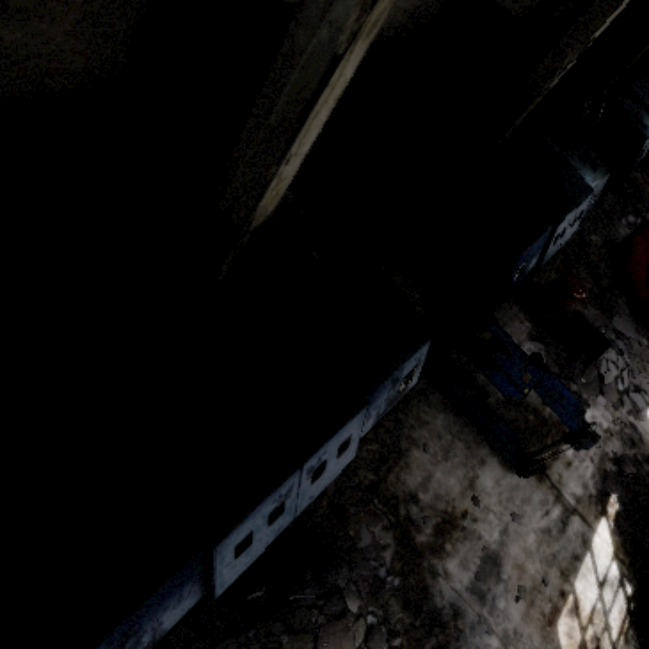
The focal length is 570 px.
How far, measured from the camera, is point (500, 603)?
7.27 meters

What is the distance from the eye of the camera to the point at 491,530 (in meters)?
7.85

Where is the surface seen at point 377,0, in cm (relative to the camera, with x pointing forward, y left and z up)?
(476, -46, 246)

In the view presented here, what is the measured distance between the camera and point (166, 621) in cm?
453

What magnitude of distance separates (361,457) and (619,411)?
21.3ft

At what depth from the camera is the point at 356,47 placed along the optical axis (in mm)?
5127

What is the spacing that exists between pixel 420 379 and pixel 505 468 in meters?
2.01

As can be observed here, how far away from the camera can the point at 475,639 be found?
22.4ft

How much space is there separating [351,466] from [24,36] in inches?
236

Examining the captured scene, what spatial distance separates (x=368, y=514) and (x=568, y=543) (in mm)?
3735

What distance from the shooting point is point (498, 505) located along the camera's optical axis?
26.8 feet

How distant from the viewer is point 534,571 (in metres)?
7.79

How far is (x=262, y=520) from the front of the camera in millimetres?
4895

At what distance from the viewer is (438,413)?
8.59 m

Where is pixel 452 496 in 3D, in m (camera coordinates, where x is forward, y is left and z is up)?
(7.87, -1.86, -2.54)

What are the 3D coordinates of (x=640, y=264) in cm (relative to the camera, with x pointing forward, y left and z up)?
(1322, -779, 147)
